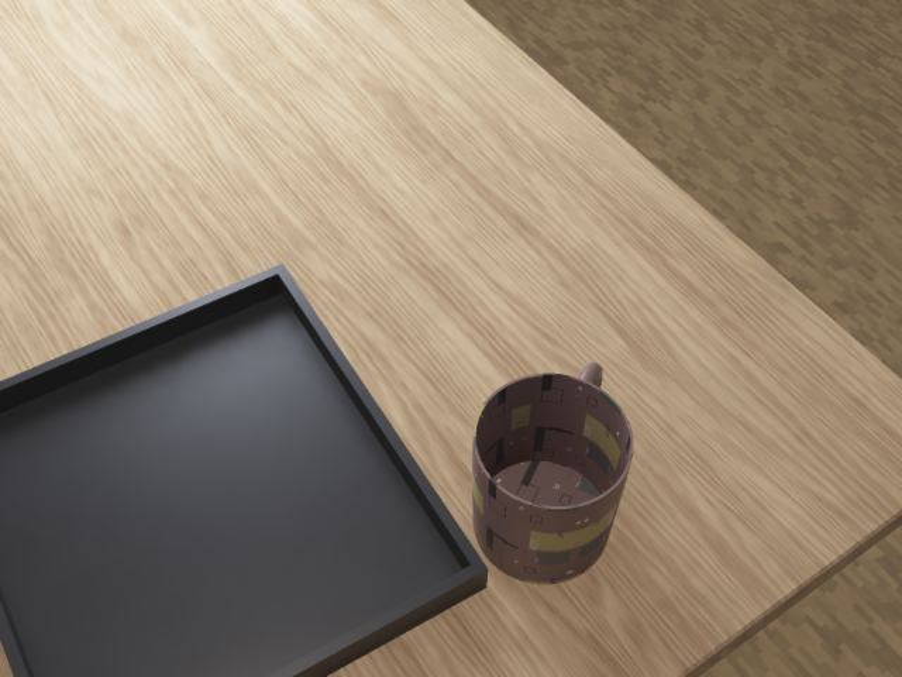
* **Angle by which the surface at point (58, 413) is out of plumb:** 90°
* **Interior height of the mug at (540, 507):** 3 inches
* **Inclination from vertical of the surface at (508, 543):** 2°
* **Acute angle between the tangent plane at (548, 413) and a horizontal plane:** 89°
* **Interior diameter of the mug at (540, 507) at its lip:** 3 inches
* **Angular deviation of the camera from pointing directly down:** 38°
